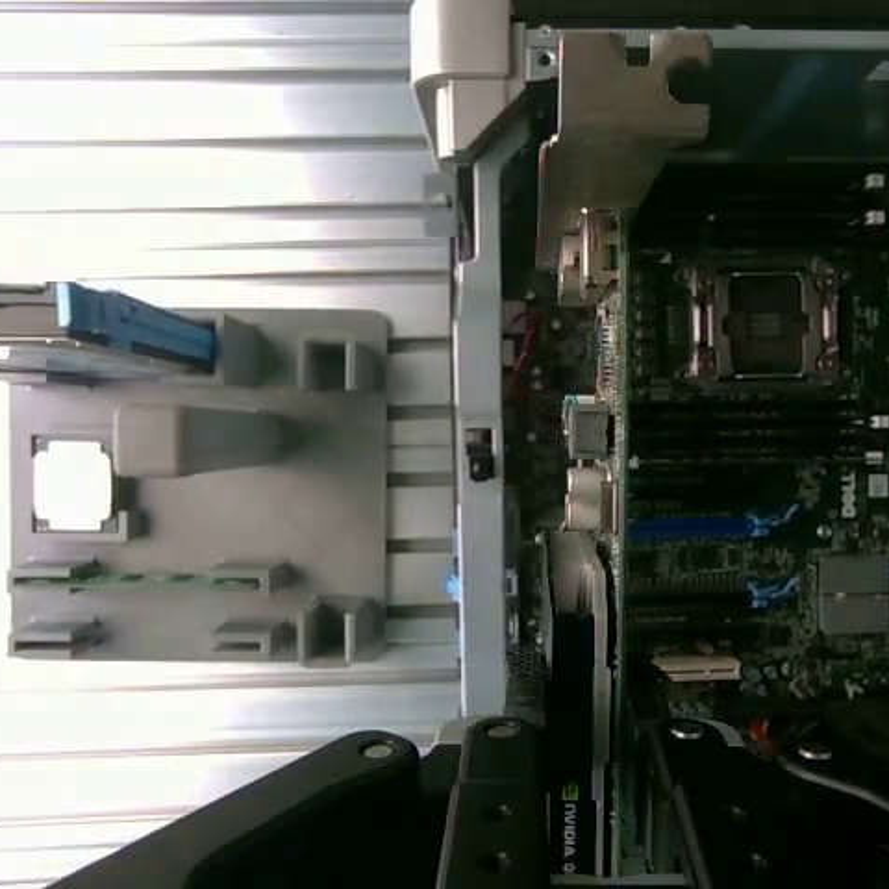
> How wide must the gripper open to fit around the CPU socket at (762, 315)?
(A) 8.5 centimeters
(B) 17.9 centimeters
(A) 8.5 centimeters
